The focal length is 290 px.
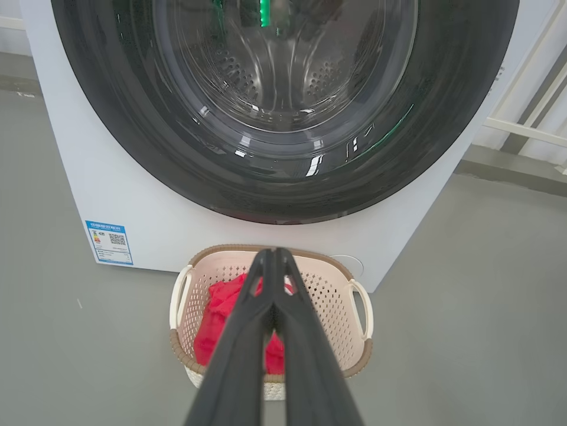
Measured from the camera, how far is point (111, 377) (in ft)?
1.394

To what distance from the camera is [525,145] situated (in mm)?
1375

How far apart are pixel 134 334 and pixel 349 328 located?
0.393 metres

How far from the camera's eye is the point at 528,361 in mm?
678

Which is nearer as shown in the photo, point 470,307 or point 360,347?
point 360,347

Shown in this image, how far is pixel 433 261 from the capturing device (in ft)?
2.859

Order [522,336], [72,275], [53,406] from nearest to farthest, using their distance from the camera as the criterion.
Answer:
[53,406], [72,275], [522,336]

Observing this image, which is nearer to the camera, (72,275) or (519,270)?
(72,275)

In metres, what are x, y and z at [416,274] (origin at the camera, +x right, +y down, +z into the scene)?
(0.376, 0.173, 0.802)

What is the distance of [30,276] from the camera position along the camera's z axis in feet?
1.649

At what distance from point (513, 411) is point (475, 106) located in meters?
0.647

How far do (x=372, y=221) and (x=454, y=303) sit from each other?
0.473 meters

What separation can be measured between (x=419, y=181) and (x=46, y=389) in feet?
2.102

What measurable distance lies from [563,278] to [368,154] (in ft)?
3.773

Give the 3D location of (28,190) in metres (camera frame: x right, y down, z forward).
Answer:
(-0.590, -0.052, 0.640)

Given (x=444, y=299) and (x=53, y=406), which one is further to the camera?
(x=444, y=299)

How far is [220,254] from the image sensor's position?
0.508m

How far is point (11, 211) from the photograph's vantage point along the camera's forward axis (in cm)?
58.8

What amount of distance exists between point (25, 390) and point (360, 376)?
0.549m

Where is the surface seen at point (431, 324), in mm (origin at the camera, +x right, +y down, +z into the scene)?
(362, 272, 681)

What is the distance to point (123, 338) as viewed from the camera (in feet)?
1.554

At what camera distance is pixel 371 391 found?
0.517 m

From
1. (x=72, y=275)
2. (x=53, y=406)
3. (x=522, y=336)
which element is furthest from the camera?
(x=522, y=336)
